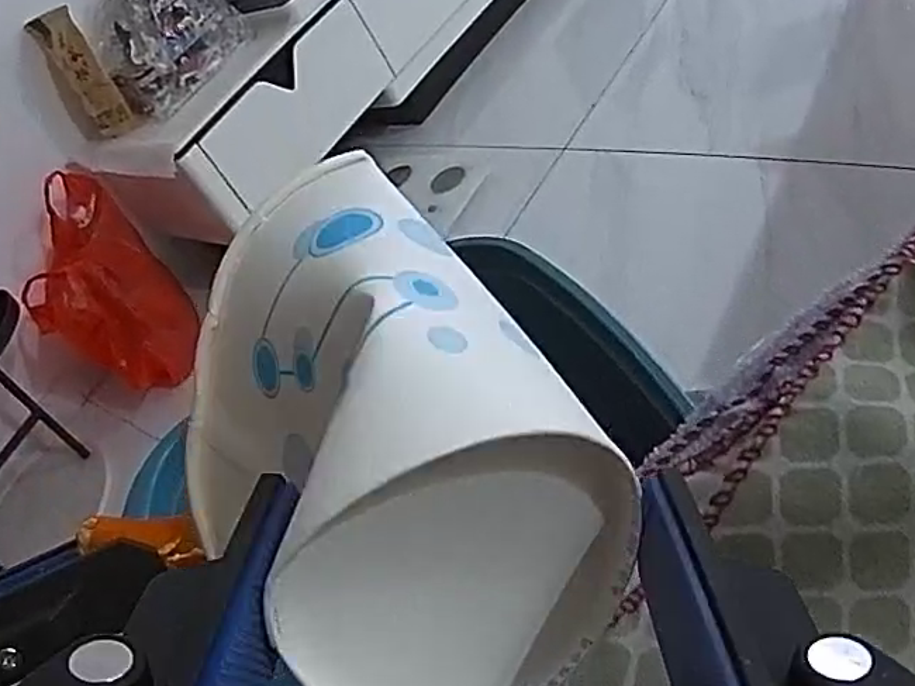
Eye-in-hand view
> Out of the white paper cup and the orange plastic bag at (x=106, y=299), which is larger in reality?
The orange plastic bag.
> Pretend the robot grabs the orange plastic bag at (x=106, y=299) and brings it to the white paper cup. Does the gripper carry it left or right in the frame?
Right.
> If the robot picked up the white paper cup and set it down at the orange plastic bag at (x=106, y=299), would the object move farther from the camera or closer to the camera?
Farther.
